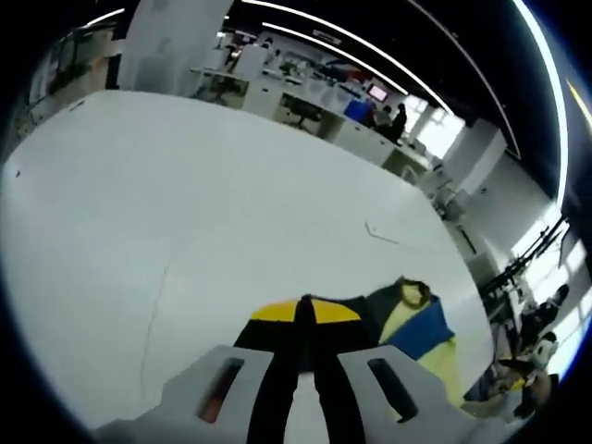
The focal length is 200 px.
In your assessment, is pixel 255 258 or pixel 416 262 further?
pixel 416 262

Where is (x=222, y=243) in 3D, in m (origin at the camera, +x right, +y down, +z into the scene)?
(-0.145, 0.047, 0.327)

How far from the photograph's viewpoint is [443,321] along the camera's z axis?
0.39 metres

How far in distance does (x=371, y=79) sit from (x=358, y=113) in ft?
15.45

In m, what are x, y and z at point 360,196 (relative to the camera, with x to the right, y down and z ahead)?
(0.203, -0.075, 0.684)

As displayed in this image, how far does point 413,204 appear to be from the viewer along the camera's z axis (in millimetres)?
912

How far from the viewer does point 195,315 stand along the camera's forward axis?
222 millimetres

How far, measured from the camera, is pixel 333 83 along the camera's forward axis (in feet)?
16.00

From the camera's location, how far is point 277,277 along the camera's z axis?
0.33 meters

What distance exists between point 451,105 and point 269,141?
19.746 feet

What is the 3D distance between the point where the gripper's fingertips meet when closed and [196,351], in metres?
0.20

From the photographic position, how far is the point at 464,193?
2819mm

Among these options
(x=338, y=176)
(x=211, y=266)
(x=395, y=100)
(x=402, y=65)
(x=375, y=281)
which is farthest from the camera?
(x=395, y=100)

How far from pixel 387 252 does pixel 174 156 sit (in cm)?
64.5

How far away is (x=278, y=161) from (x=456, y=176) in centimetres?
431.7

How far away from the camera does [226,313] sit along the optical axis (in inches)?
9.73

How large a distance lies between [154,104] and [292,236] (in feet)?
2.88

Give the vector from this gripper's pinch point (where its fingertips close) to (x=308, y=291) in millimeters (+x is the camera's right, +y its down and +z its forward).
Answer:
(11, 83, 210)

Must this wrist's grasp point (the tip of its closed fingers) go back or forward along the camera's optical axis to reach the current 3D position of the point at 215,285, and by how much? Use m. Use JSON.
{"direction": "forward", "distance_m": 0.145}

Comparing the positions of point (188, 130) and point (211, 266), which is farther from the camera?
point (188, 130)

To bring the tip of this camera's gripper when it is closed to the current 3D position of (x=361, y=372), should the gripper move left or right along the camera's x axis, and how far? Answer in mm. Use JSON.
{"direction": "right", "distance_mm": 21}

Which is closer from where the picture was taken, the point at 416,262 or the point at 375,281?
the point at 375,281

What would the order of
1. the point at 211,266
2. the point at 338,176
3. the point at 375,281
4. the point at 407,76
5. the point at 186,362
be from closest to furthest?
the point at 186,362 < the point at 211,266 < the point at 375,281 < the point at 338,176 < the point at 407,76

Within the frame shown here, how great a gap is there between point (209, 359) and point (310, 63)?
21.280ft

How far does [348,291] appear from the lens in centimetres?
37.0

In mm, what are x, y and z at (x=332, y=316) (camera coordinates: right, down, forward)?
(14, 48, 86)

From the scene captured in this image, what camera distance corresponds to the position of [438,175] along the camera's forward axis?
6.872ft
